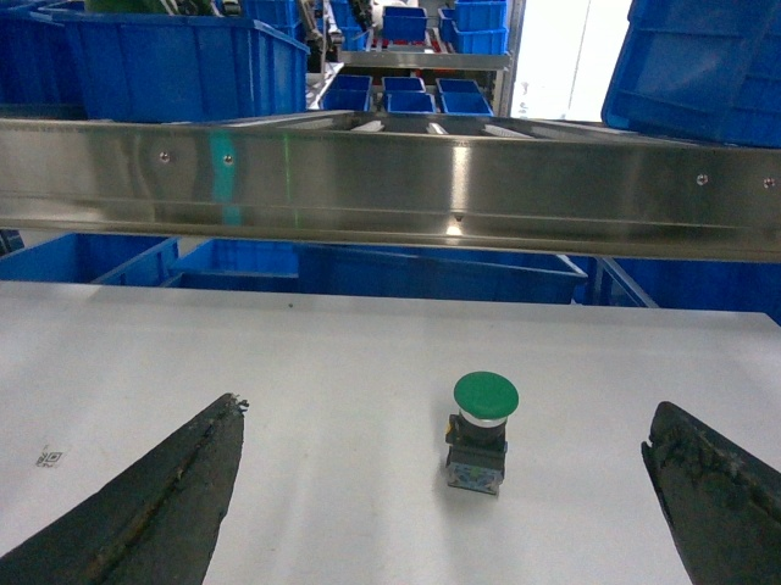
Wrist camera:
How far must the fingertips go to be at the green button at pixel [485, 427]?
Roughly 20.7 cm.

